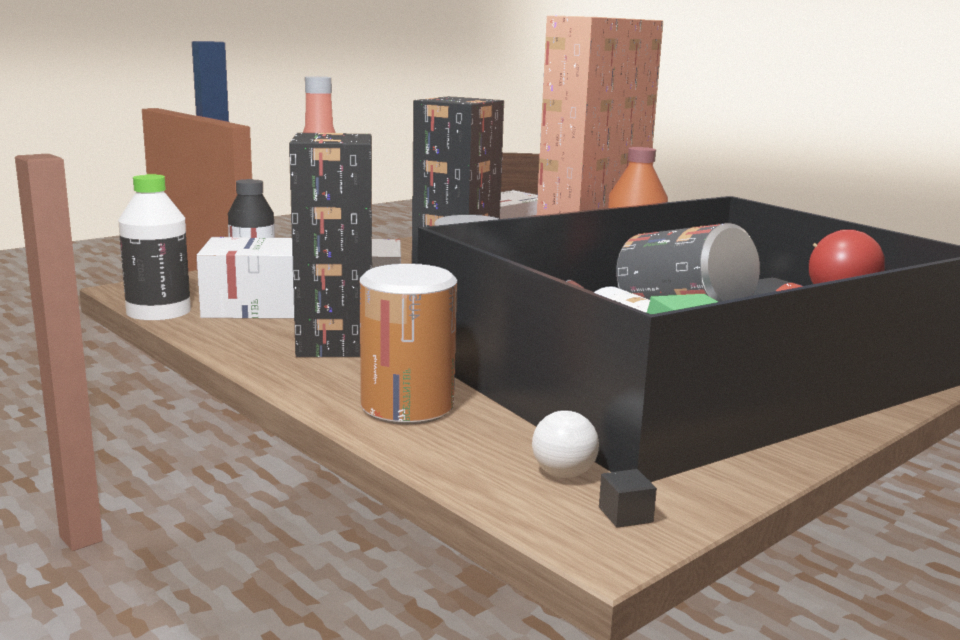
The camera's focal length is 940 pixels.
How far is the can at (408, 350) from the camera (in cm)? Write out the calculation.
Physical size ≈ 12.3 cm
Endpoints: (408, 264), (408, 424)
Apparent size = 424 - 264 = 160 px
Distance = focal length * physical size / apparent size = 940 * 12.3 / 160 = 72.3 cm
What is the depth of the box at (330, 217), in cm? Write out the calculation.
Physical size ≈ 20.0 cm
Endpoints: (330, 133), (330, 357)
Apparent size = 357 - 133 = 224 px
Distance = focal length * physical size / apparent size = 940 * 20.0 / 224 = 83.9 cm
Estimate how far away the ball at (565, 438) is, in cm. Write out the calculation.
Physical size ≈ 4.4 cm
Endpoints: (565, 411), (565, 477)
Apparent size = 477 - 411 = 66 px
Distance = focal length * physical size / apparent size = 940 * 4.4 / 66 = 62.7 cm
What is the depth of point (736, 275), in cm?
79.8
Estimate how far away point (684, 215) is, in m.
1.006
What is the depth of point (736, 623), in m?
1.954
